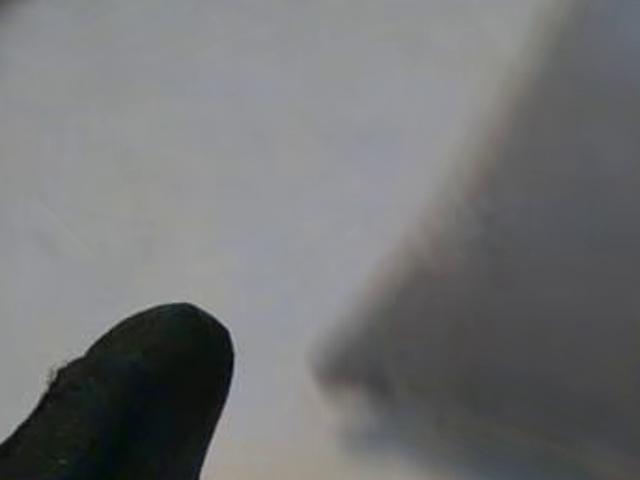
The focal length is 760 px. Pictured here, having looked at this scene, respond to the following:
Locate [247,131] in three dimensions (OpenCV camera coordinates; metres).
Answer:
(-0.052, -0.079, 0.579)

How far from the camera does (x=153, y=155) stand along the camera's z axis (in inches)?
23.14

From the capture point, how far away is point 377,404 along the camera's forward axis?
10.72 inches

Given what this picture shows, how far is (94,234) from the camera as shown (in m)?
0.52

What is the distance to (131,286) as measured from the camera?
46.3cm

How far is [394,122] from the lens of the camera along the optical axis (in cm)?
53.0

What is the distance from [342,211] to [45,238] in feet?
0.69

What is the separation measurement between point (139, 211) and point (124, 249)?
0.135 ft

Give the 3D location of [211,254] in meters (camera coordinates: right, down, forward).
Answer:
(-0.063, 0.010, 0.467)

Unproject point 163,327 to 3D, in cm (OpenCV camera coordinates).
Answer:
(-1.9, 1.1, 9.4)

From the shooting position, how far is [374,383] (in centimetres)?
27.7

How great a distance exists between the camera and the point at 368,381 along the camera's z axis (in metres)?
0.28

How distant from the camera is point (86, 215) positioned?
544 mm

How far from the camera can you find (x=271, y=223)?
475 mm
